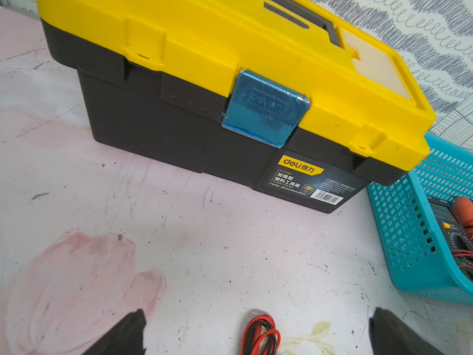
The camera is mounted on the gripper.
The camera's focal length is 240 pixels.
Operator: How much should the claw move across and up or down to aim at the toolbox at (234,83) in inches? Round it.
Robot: left by 1 / up by 3
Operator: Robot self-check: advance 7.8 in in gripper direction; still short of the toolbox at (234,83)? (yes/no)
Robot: no
